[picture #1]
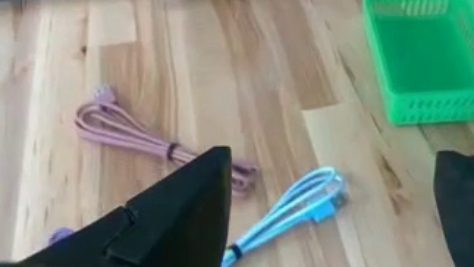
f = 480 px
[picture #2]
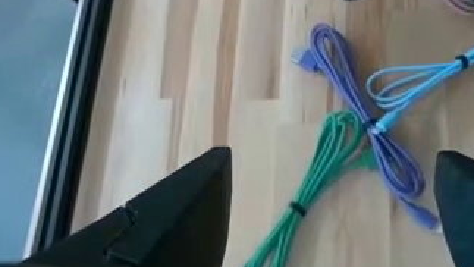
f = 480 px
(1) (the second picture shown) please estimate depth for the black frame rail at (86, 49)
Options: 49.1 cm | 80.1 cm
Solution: 49.1 cm
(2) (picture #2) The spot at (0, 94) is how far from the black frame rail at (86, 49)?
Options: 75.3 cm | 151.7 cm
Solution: 151.7 cm
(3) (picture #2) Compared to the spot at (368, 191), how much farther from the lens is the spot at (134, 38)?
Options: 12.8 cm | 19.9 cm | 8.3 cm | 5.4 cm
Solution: 12.8 cm
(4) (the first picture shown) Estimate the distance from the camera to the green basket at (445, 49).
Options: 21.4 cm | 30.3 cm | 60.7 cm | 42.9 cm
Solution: 42.9 cm
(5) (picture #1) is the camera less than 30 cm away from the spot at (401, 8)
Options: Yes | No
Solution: No
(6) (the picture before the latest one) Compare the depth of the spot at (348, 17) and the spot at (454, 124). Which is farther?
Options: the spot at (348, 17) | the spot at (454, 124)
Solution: the spot at (348, 17)
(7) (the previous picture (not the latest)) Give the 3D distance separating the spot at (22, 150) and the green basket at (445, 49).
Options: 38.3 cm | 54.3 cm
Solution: 38.3 cm
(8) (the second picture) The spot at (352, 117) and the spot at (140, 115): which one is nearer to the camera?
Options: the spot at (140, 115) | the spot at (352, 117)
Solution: the spot at (352, 117)
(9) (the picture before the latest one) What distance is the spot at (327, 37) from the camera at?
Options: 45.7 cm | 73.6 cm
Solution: 45.7 cm
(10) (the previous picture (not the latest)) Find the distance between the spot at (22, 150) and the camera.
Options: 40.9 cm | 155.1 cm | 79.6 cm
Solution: 40.9 cm
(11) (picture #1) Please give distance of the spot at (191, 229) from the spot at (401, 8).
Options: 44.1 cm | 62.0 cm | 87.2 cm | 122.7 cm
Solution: 44.1 cm
